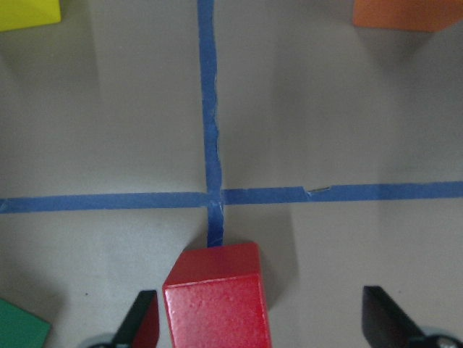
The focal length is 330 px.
Give the end-effector-frame move to the yellow cube seen at x=18, y=14, all three parts. (Unit: m) Positive means right and up and forward. -0.128, 0.143, 0.032
How much left-right adjustment before the fingers are lined up with the red block seen at x=213, y=289? (Unit: m) Use signs: + is right. -0.022
